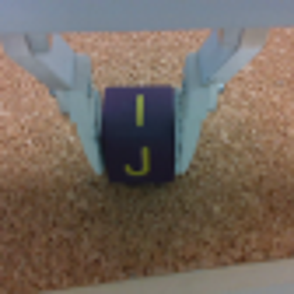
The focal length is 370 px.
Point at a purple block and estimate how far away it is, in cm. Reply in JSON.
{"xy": [138, 134], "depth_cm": 17.0}
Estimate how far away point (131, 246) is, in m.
0.177
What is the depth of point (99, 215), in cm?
18.6
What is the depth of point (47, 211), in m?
0.187
